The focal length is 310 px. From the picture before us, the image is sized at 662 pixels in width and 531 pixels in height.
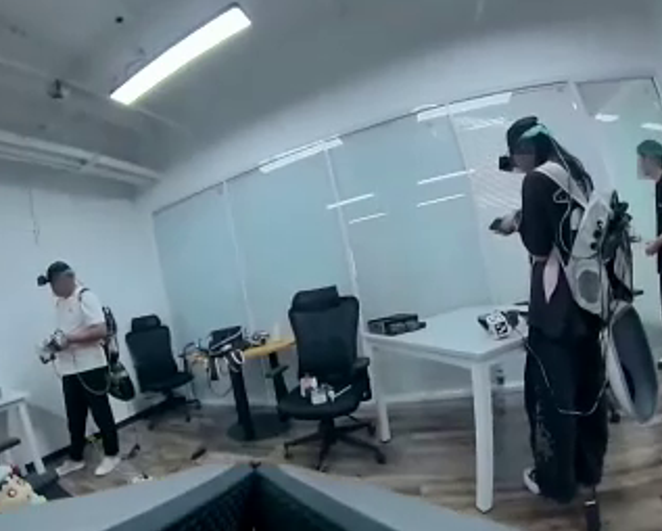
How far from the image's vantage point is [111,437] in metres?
1.793

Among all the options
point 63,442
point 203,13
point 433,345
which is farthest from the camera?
point 203,13

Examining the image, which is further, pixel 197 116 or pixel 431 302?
pixel 197 116

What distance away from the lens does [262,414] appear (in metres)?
2.654

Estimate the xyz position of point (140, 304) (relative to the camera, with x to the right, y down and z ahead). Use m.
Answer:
(-2.128, 0.406, 3.092)

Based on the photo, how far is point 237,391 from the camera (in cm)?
217.8

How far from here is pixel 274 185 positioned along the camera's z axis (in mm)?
2917

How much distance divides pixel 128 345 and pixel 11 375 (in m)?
1.263

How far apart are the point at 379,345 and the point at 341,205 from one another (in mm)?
1335

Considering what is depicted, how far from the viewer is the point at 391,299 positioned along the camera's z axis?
8.664ft

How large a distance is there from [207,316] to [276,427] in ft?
4.762

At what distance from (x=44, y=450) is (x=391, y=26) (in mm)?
4823

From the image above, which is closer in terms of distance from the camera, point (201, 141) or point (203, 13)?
point (203, 13)

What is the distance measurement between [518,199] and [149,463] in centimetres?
347.4

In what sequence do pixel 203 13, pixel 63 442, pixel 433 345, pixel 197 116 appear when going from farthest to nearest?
pixel 197 116 > pixel 203 13 > pixel 63 442 > pixel 433 345

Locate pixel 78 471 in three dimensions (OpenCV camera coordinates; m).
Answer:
(-1.908, 1.598, 1.610)

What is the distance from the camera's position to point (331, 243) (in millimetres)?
2778

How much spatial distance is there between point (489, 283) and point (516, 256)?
11.58 inches

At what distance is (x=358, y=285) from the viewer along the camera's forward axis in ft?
8.915

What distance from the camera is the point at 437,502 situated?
1276 millimetres

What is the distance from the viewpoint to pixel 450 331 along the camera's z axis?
1.665 metres

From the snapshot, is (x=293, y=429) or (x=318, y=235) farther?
(x=318, y=235)

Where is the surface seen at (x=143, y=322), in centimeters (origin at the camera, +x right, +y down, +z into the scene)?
(-208.3, 61.8, 304.4)
